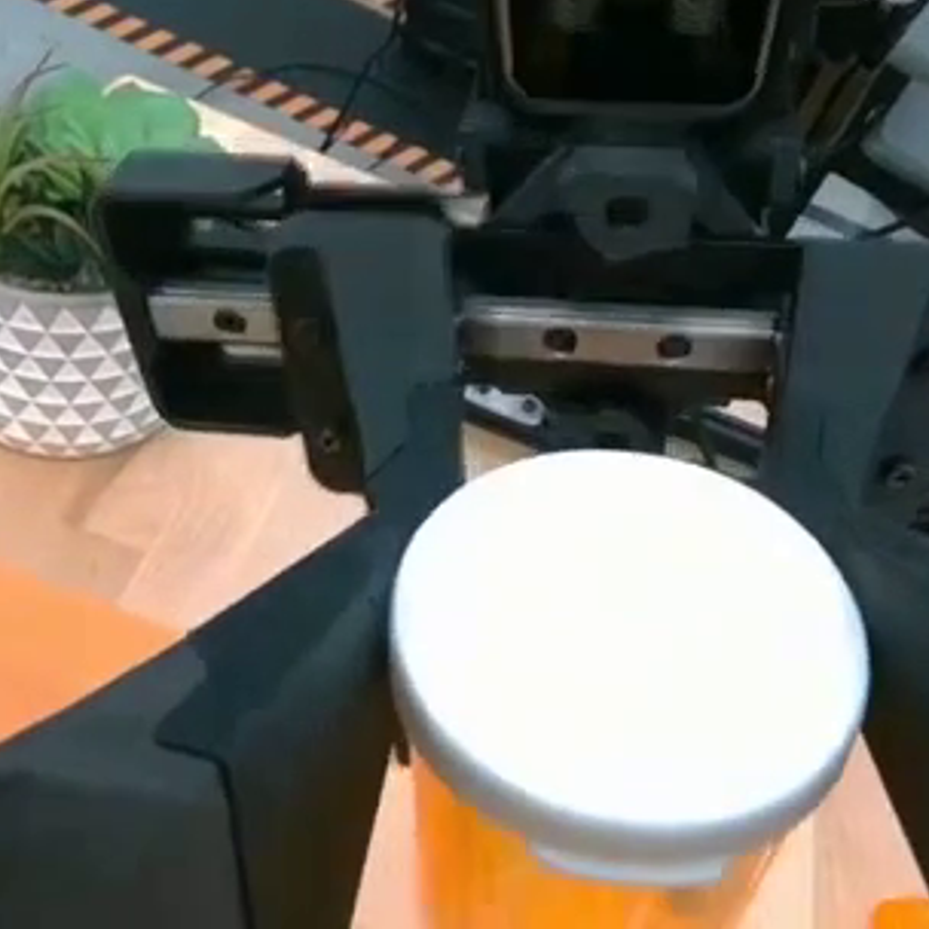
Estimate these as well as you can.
1. To pick up the white cap at (631, 664), how wide is it across?
approx. 4.2cm
2. how far the white cap at (631, 664) from the green plant at (19, 151)
approx. 41.5cm
